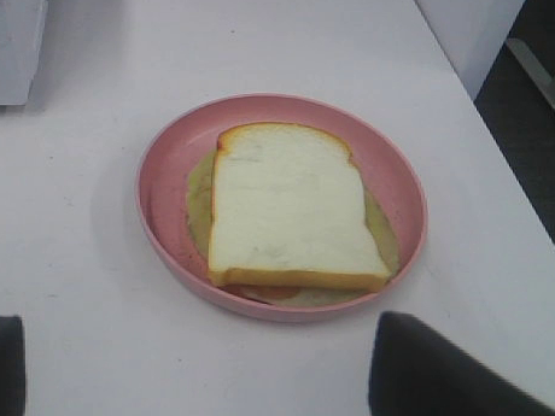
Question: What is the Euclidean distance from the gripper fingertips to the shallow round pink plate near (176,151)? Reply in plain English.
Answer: The shallow round pink plate near (176,151) lies roughly 36.8 cm from the fingertips.

